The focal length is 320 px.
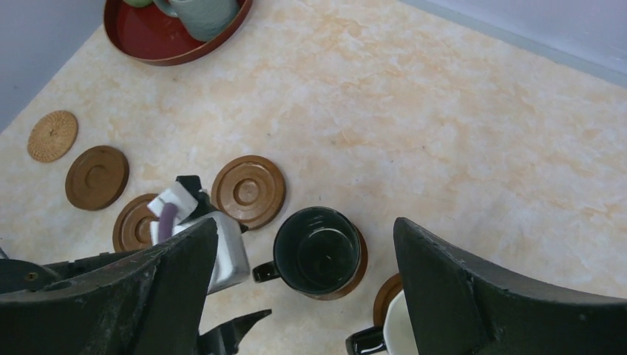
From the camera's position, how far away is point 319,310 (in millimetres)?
400

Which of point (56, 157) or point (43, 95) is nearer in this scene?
point (56, 157)

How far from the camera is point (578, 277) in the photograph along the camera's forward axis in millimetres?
360

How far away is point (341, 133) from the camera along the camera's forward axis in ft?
1.531

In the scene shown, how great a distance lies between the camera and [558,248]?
1.222 feet

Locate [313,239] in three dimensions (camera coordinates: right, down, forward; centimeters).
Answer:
(0.0, 7.6, 40.7)

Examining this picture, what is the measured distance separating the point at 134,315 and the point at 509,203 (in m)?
0.431

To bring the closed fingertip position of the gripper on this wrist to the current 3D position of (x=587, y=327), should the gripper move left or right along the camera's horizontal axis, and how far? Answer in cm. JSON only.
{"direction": "right", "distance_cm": 4.6}

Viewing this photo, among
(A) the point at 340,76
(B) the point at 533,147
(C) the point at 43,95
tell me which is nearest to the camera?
(B) the point at 533,147

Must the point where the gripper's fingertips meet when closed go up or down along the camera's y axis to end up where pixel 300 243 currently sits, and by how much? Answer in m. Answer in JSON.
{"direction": "down", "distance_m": 0.060}

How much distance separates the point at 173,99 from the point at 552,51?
587 millimetres

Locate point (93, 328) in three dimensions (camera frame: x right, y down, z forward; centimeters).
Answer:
(-4.3, 2.9, 6.2)

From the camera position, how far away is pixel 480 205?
0.402m

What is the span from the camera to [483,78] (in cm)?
45.4

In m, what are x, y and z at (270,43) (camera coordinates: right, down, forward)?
(-0.074, -0.232, 0.541)

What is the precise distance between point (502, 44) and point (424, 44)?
0.110 metres

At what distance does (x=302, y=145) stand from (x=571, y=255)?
14.25 inches

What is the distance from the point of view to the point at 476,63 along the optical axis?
1.515 feet

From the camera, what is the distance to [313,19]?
53.9 centimetres

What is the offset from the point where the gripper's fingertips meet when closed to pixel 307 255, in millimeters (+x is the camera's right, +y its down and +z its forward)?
(-4, 75, 255)

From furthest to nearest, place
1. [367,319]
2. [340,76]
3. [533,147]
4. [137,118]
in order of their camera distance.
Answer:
[137,118] > [340,76] > [533,147] > [367,319]

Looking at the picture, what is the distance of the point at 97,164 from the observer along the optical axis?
51.9 cm

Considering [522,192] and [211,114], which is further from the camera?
[211,114]

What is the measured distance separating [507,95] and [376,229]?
10.28 inches

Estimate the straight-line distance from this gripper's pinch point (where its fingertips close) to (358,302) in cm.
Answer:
28.5

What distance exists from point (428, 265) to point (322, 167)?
13.91 inches

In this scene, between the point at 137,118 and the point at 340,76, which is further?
the point at 137,118
